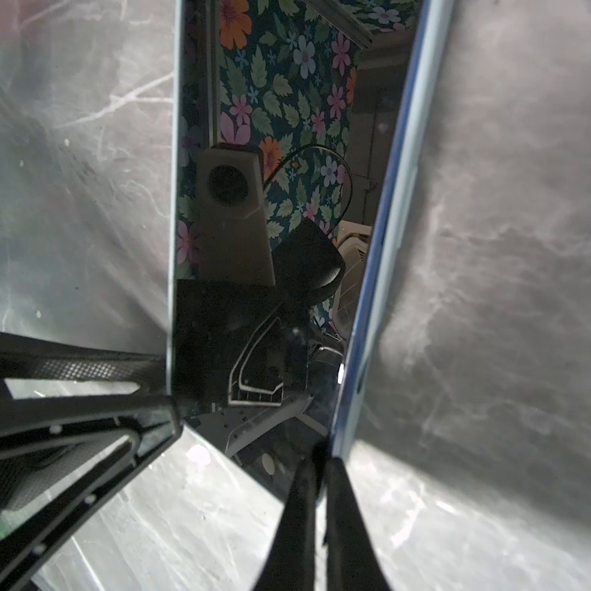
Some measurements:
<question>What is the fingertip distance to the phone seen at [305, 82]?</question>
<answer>Approximately 14.1 cm</answer>
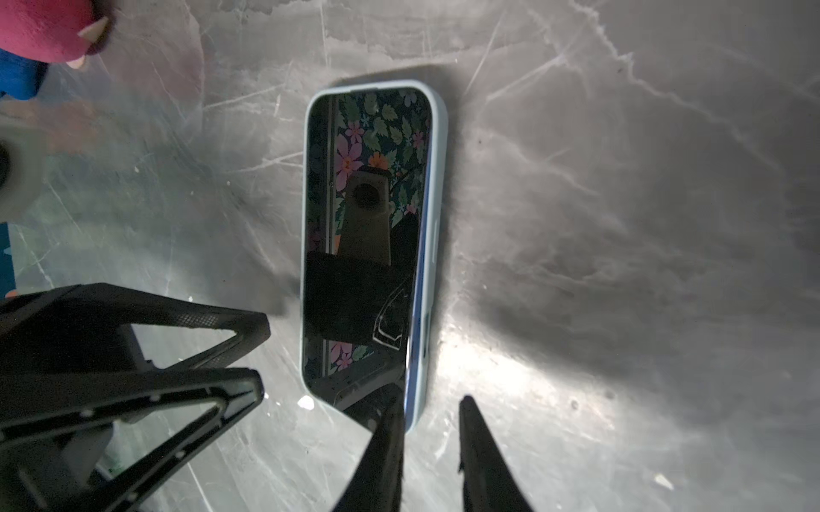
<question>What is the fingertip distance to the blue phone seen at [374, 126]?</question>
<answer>Approximately 10.9 cm</answer>
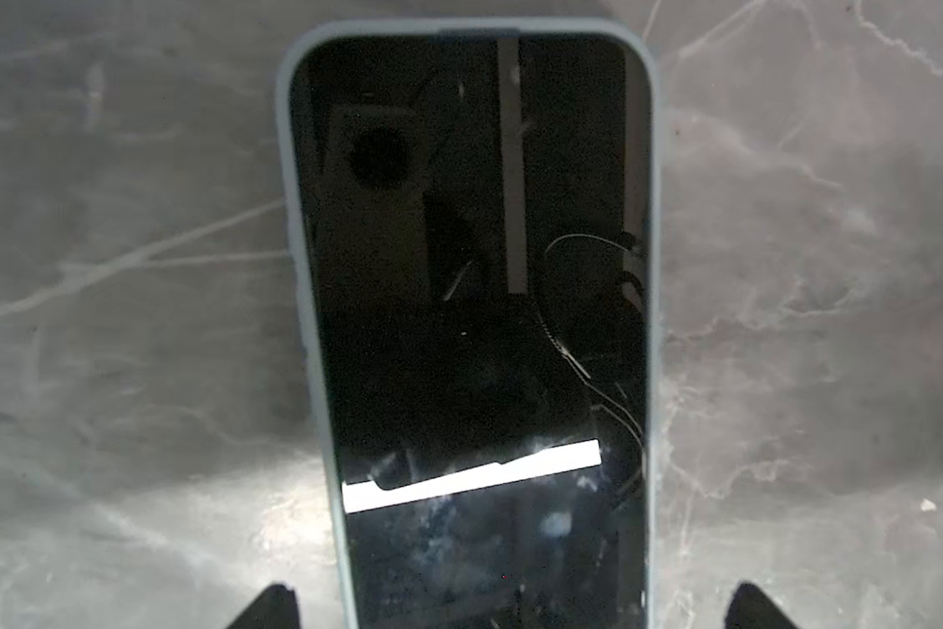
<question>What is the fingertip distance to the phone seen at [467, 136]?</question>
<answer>Approximately 8.3 cm</answer>
